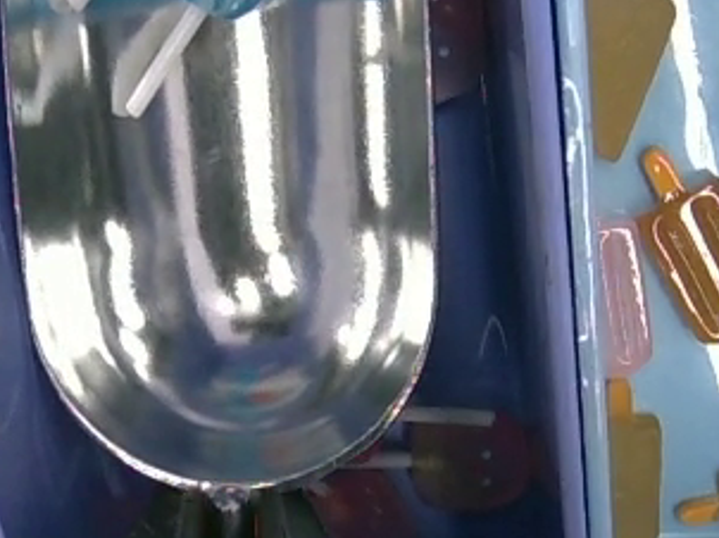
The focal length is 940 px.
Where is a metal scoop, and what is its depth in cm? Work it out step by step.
Position in the image: (222, 222)
Edges: (16, 162), (430, 145)
Span in pixels = sqrt((430 - 16)^2 + (162 - 145)^2) = 414 px
Actual span: about 5.6 cm
Distance = focal length * actual span / span in pixels = 940 * 5.6 / 414 = 12.7 cm
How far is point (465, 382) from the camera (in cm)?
17.0
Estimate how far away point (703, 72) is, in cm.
15.1
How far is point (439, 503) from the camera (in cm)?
17.9
